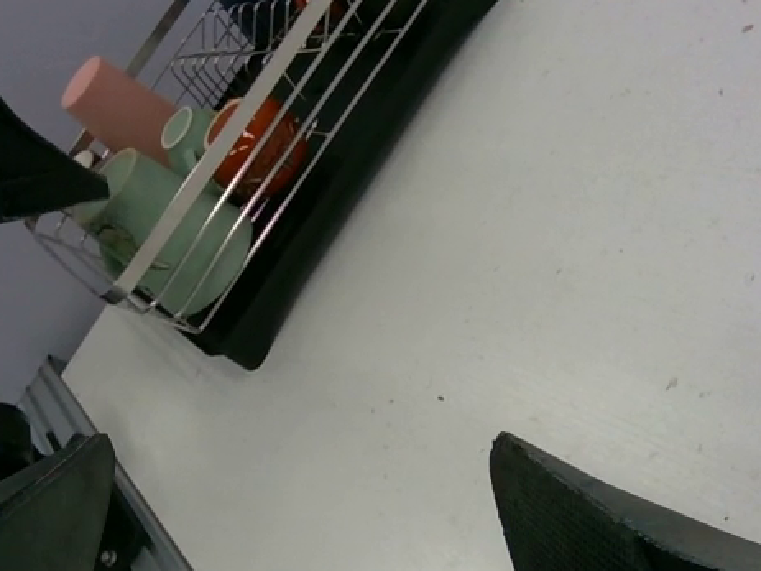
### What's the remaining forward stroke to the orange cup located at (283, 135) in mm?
369

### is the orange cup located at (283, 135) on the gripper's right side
nope

